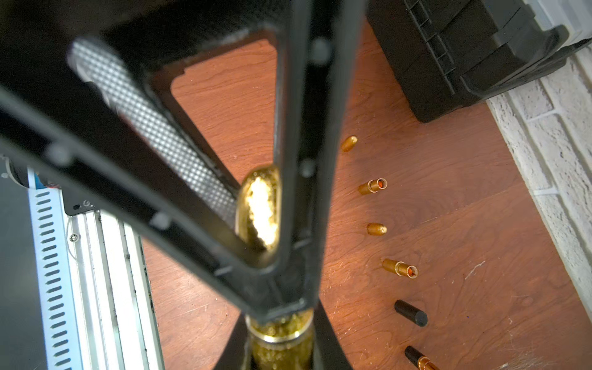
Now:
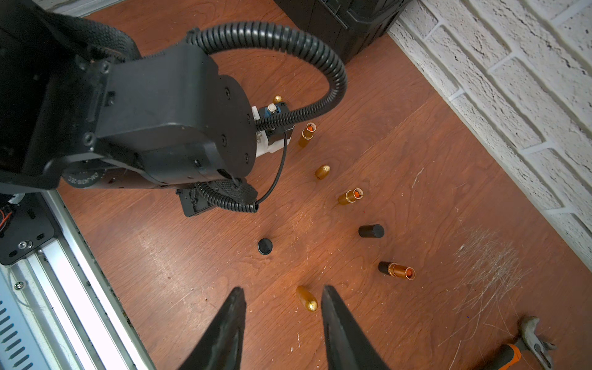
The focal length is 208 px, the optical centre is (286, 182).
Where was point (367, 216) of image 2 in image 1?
[408, 292]
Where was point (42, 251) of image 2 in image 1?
[99, 211]
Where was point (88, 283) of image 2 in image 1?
[128, 256]
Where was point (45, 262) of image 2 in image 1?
[98, 222]
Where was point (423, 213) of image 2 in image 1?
[470, 311]
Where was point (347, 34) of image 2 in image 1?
[450, 98]
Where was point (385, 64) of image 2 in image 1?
[473, 134]
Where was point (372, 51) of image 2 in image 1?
[462, 115]
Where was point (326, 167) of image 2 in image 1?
[383, 229]
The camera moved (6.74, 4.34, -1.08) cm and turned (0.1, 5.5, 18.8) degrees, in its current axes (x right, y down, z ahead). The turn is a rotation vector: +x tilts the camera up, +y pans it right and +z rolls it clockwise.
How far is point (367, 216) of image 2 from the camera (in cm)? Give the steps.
Match in image 1: (408, 292)
Lens distortion: small, but non-square pixels can throw off triangulation
Depth by eye: about 38.0 cm
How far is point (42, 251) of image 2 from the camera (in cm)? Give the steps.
Match in image 1: (99, 211)
Lens distortion: small
With the camera's turn undone = (99, 211) rotated by (-0.1, -5.5, -18.8) degrees = (82, 282)
Parallax in x = 82 - 42 = 40 px
Pixels from centre = 82 - 286 = -204 px
Depth = (focal length * move right - pixels from centre * move ahead) / parallax = (208 * 6.74 - (-204) * (-1.08)) / 40 = (1401.92 - 220.32) / 40 = 1181.6 / 40 = 29.5 cm
